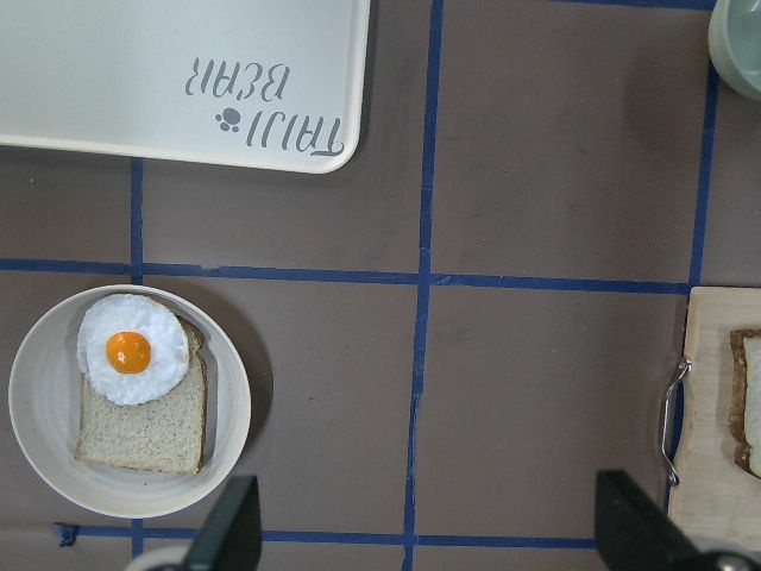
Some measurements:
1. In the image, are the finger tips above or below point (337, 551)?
Above
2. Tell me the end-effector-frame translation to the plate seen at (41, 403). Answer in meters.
Left: 0.301 m / down: 0.075 m / forward: 0.296 m
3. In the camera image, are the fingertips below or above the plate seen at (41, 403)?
Below
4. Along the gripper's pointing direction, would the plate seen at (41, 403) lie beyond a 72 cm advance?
No
